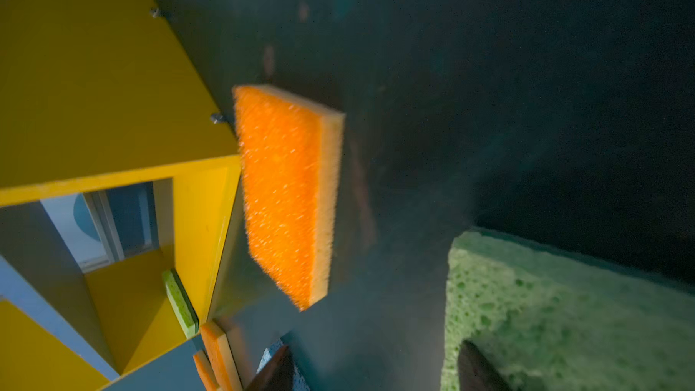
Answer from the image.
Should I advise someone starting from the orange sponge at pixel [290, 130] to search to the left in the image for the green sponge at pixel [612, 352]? No.
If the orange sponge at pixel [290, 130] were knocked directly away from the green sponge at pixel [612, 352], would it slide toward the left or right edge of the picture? Left.
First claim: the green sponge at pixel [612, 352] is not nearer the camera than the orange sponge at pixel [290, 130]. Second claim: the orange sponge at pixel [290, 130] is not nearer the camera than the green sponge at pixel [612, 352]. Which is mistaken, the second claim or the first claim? The first claim.
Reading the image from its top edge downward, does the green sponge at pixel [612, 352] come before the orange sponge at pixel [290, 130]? No.
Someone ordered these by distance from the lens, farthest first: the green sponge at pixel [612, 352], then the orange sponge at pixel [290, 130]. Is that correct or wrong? Wrong.
